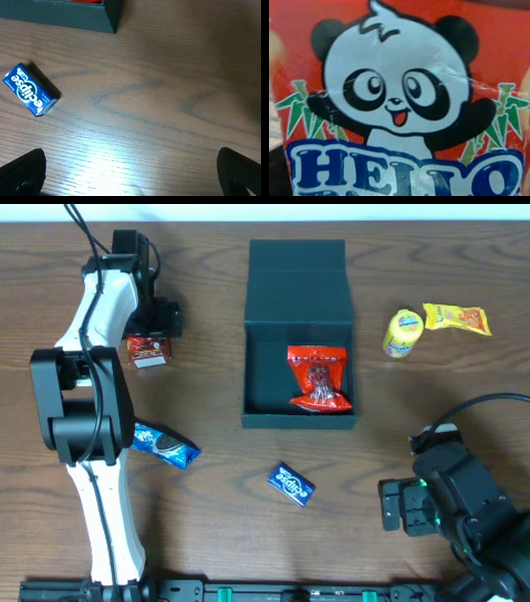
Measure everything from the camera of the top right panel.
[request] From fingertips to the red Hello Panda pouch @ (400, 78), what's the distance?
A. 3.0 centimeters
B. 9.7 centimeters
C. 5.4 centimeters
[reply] C
